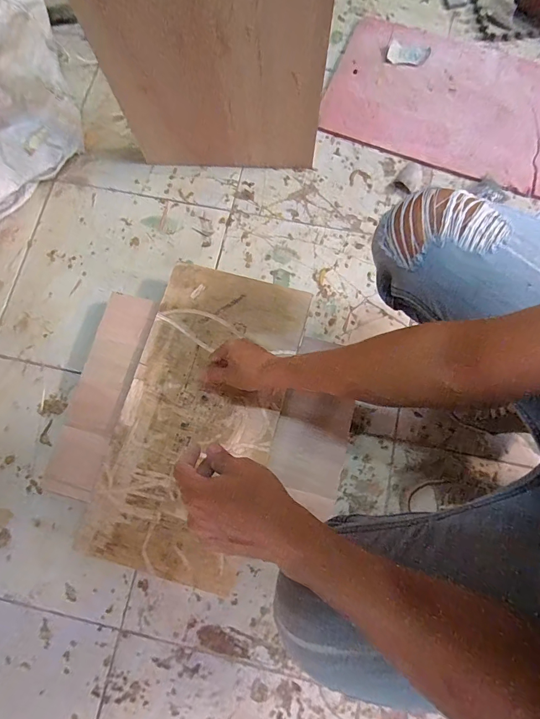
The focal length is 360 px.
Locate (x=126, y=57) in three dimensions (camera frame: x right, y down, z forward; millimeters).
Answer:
(-225, -475, 568)

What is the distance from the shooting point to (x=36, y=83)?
0.732m

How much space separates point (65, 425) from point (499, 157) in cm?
101.2

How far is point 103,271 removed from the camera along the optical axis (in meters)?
0.735

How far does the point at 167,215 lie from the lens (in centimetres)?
76.2

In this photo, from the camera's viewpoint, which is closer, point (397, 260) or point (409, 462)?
point (397, 260)

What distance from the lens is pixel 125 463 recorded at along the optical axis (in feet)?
1.942

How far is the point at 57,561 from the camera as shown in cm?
61.7

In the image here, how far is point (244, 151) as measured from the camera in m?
0.739

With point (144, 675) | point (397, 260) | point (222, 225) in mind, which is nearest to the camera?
point (397, 260)

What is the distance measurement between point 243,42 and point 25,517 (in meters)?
0.853

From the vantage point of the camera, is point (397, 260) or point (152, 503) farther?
point (152, 503)

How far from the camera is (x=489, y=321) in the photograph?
0.328 m

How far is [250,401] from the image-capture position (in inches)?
23.76

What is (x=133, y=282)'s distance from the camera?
72.1cm

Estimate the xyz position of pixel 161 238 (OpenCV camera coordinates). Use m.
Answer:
(-0.225, -0.252, 0.751)

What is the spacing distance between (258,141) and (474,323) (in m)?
0.589

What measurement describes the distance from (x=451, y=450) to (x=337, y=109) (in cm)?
75.5

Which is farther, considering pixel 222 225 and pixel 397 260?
pixel 222 225

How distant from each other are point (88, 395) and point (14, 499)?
231mm

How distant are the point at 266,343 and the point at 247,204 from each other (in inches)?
13.04

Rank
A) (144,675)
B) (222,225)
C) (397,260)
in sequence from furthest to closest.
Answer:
1. (222,225)
2. (144,675)
3. (397,260)

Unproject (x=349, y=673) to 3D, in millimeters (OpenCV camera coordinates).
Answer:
(66, 262, 297)
